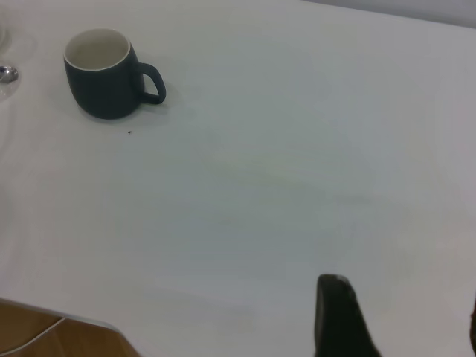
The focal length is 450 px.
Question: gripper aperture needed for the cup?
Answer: Looks like 91 millimetres.

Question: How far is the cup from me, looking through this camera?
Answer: 528 millimetres, roughly.

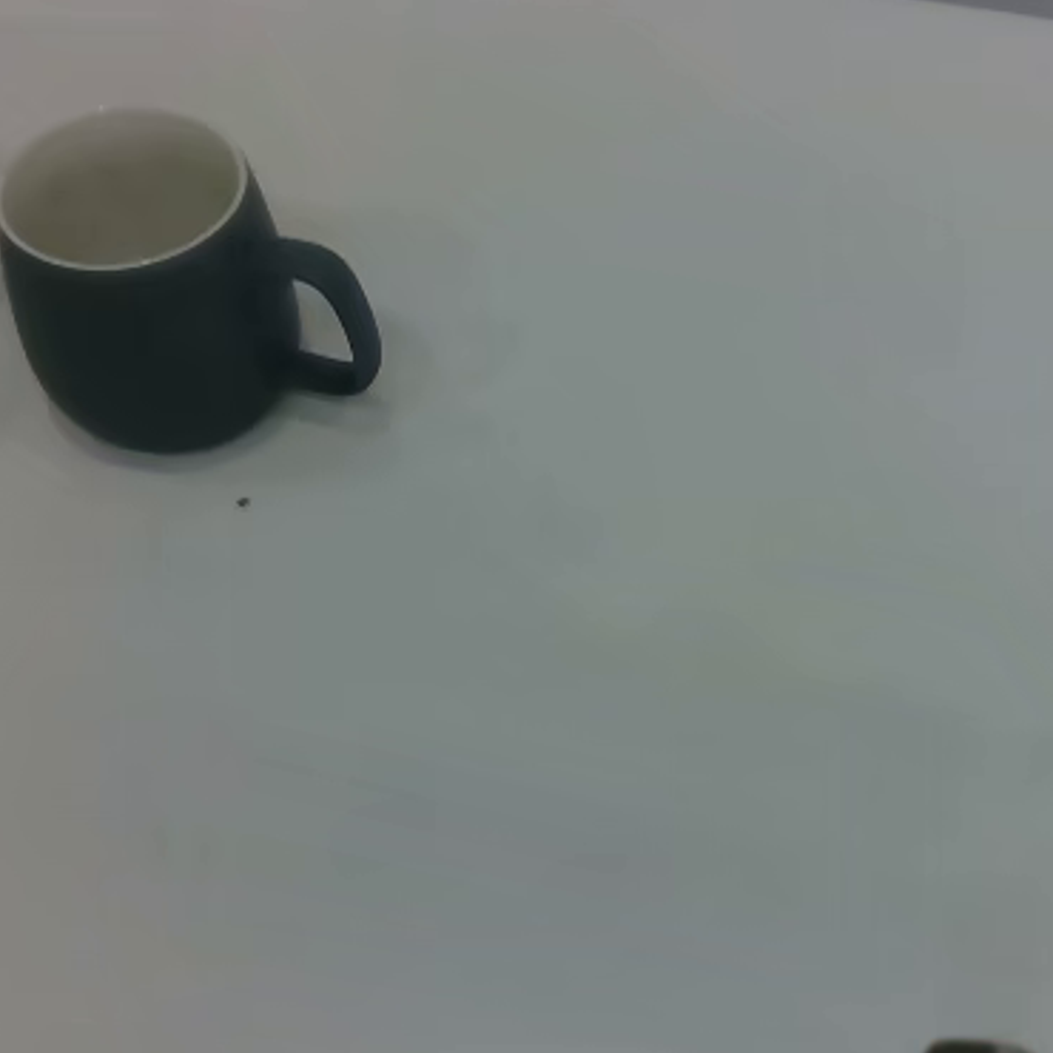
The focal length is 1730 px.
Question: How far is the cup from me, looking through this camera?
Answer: 532 millimetres, roughly.

